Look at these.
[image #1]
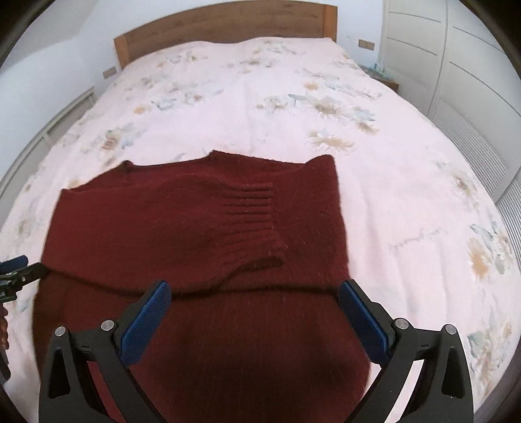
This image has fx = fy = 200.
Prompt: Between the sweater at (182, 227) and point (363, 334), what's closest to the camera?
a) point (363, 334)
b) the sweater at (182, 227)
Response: a

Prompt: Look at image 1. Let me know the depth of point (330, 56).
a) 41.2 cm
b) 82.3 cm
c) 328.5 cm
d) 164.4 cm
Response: b

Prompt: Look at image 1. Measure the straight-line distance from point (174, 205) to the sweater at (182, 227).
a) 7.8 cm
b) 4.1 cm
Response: b

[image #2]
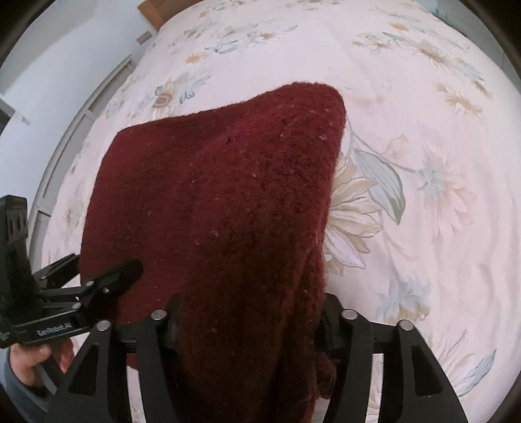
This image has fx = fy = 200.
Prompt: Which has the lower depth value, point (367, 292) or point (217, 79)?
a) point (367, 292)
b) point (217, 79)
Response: a

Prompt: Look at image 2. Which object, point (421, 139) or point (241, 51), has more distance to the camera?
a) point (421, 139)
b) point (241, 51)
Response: b

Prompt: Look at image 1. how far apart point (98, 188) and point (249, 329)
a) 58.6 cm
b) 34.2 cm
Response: b

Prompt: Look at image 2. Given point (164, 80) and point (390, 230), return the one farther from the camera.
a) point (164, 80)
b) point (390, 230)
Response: a

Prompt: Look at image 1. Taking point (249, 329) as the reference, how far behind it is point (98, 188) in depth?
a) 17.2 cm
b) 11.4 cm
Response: b

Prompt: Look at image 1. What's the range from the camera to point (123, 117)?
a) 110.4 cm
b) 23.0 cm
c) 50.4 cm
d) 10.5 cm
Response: c

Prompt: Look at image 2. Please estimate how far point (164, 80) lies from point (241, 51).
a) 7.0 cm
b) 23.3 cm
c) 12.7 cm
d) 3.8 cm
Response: b

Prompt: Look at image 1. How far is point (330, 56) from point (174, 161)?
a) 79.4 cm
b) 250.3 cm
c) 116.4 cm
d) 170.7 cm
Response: c

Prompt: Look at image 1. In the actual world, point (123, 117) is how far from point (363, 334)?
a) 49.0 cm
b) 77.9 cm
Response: b

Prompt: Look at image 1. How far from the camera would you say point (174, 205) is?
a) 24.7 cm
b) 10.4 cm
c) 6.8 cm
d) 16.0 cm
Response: a

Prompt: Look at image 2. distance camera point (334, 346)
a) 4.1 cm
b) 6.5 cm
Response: b

